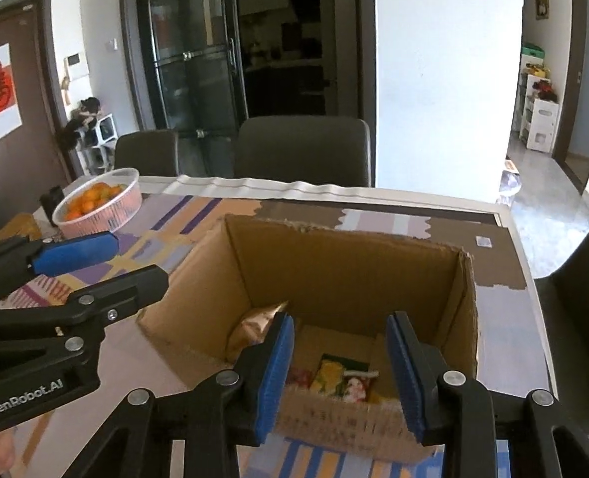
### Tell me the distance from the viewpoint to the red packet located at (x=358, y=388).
Somewhere near 28.1 centimetres.

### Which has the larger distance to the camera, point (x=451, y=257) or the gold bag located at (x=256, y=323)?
The gold bag located at (x=256, y=323), by depth.

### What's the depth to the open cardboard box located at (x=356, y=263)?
The open cardboard box located at (x=356, y=263) sits about 27.3 centimetres away.

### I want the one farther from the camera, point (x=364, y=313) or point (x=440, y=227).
Point (x=440, y=227) is more distant.

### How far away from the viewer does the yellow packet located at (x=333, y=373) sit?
It's about 29.7 centimetres away.

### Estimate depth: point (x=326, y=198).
Close to 61.1 centimetres.

